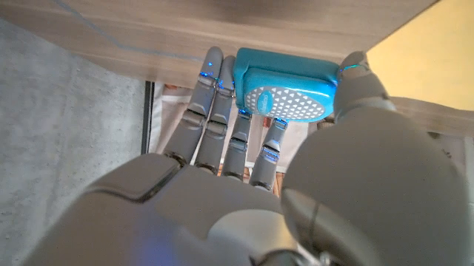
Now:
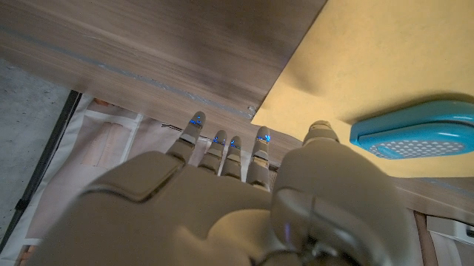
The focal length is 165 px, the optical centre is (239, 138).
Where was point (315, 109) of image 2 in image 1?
[408, 63]
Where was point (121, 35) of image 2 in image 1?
[232, 36]
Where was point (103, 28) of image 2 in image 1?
[219, 33]
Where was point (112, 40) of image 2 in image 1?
[221, 40]
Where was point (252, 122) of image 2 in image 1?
hidden
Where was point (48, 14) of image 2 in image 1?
[174, 31]
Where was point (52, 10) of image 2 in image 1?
[180, 28]
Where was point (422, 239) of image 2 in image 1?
out of view
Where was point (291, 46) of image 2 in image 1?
[407, 19]
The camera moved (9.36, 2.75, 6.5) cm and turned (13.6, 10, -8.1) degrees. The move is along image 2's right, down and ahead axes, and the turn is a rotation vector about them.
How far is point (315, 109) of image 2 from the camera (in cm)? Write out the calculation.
Same point in image 1: (408, 63)
Lens distortion: small, but non-square pixels can throw off triangulation
Estimated depth ≈ 19.5 cm
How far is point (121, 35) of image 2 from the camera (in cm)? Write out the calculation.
Same point in image 1: (232, 36)
Lens distortion: small, but non-square pixels can throw off triangulation
Estimated depth ≈ 18.0 cm
